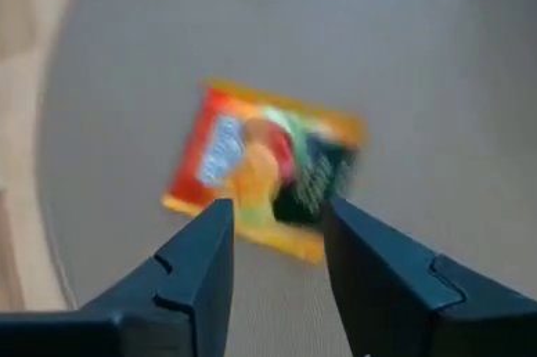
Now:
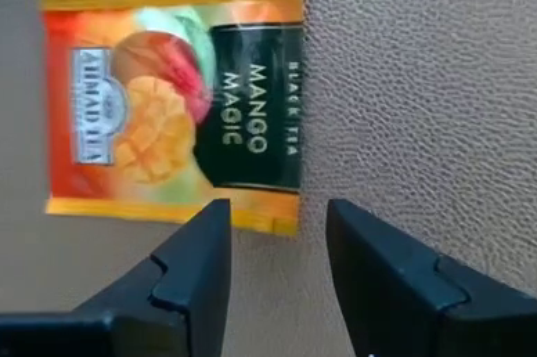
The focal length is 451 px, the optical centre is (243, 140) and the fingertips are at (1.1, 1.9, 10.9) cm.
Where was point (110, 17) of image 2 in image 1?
[247, 104]
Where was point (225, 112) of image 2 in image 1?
[300, 179]
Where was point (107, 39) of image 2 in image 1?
[242, 115]
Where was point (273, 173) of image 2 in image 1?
[315, 221]
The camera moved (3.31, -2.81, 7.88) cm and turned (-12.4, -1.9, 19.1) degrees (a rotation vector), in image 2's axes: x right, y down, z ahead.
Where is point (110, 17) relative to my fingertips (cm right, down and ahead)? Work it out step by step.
In image 1: (247, 104)
Lens distortion: small
With the camera's turn undone = (247, 104) rotated by (12.4, 1.9, -19.1) degrees = (233, 2)
Parallax in x = 233 - 110 = 123 px
Pixels from centre = 233 - 243 = -10 px
Depth = (focal length * move right - pixels from centre * move ahead) / parallax = (451 * 3.31 - (-10) * 7.88) / 123 = (1492.81 - (-78.8)) / 123 = 1571.61 / 123 = 12.8 cm
Right of the camera = (x - centre x) * depth / focal length = (110 - 243) * 12.8 / 451 = -3.8 cm
Down from the camera = (y - centre y) * depth / focal length = (17 - 140) * 12.8 / 451 = -3.5 cm
Offset = (right, down, depth) - fingertips = (-3.8, -3.5, 12.8) - (1.1, 1.9, 10.9) = (-4.9, -5.4, 1.9) cm
Between the fingers? no
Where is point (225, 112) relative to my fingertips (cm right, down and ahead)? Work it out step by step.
In image 1: (300, 179)
Lens distortion: small
With the camera's turn undone = (300, 179) rotated by (12.4, 1.9, -19.1) degrees = (309, 59)
Parallax in x = 309 - 225 = 84 px
Pixels from centre = 309 - 243 = 66 px
Depth = (focal length * move right - pixels from centre * move ahead) / parallax = (451 * 3.31 - 66 * 7.88) / 84 = (1492.81 - 520.08) / 84 = 972.73 / 84 = 11.6 cm
Right of the camera = (x - centre x) * depth / focal length = (225 - 243) * 11.6 / 451 = -0.5 cm
Down from the camera = (y - centre y) * depth / focal length = (112 - 140) * 11.6 / 451 = -0.7 cm
Offset = (right, down, depth) - fingertips = (-0.5, -0.7, 11.6) - (1.1, 1.9, 10.9) = (-1.6, -2.6, 0.7) cm
Between the fingers? no
